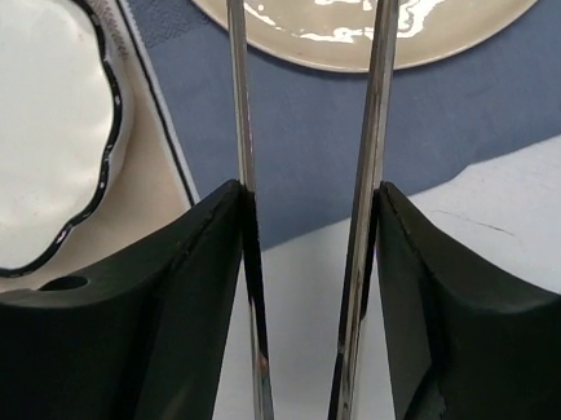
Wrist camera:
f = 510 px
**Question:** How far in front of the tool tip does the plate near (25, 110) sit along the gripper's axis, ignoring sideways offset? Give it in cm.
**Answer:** Roughly 7.2 centimeters

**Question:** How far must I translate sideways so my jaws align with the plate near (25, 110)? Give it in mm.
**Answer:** Left 134 millimeters

